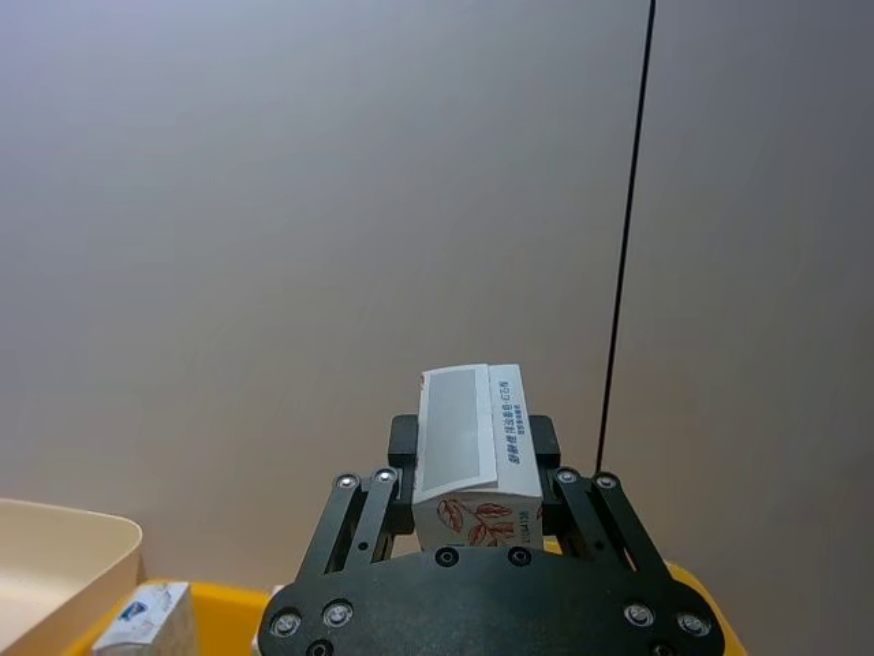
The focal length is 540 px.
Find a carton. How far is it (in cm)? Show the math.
Pixel: (478, 495)
Edge pixels: (417, 455), (534, 455)
Size in the image = 534 - 417 = 117 px
True size ≈ 3.3 cm
Depth = focal length · true size / size in the image = 540 · 3.3 / 117 = 15.2 cm
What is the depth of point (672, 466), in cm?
42.8
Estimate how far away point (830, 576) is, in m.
0.42
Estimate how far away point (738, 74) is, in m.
0.39
